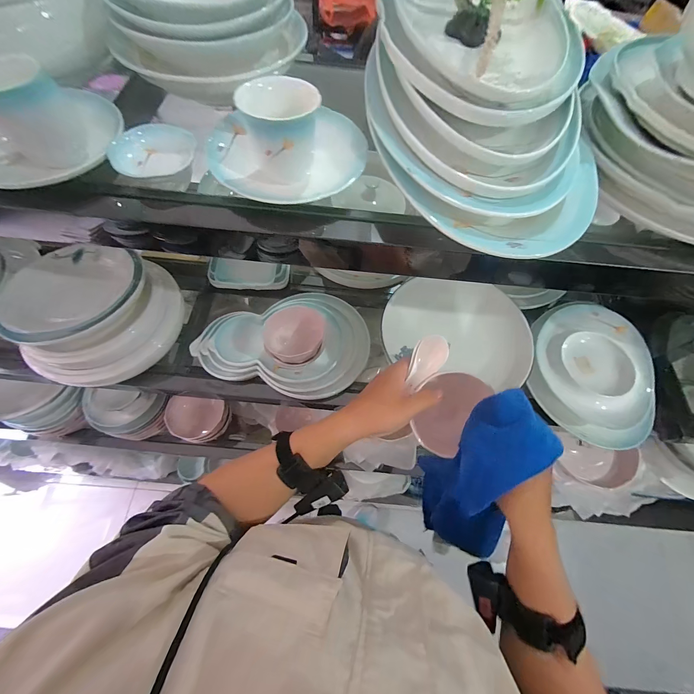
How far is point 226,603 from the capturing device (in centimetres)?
21.6

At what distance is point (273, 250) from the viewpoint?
172.8 cm

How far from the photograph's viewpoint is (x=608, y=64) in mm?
368

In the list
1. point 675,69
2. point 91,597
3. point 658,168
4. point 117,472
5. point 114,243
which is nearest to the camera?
point 91,597

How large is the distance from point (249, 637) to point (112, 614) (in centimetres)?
8.7

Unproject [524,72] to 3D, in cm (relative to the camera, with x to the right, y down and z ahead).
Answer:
(18.0, -27.8, 30.3)

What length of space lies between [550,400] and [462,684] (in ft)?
1.720

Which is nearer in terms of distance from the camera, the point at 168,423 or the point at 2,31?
the point at 2,31

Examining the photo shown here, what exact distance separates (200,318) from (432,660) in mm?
690

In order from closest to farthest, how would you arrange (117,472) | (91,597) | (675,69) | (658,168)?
1. (91,597)
2. (675,69)
3. (658,168)
4. (117,472)

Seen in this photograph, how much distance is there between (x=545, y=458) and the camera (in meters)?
0.313

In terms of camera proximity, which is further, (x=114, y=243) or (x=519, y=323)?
(x=114, y=243)

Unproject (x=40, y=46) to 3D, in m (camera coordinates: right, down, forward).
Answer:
(-0.411, -0.403, 0.401)

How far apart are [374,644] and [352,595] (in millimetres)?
53

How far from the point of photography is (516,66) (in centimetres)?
30.9

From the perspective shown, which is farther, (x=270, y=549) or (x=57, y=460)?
(x=57, y=460)

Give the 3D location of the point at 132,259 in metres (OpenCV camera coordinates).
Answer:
(-0.417, -0.171, 0.582)

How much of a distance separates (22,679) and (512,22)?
67.5 cm

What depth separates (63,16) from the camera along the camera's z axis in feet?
1.274

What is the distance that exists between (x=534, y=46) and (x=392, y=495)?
1.175 metres

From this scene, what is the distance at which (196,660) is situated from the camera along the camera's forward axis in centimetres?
17.9

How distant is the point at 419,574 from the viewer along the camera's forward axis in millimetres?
330

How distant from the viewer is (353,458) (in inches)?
32.19
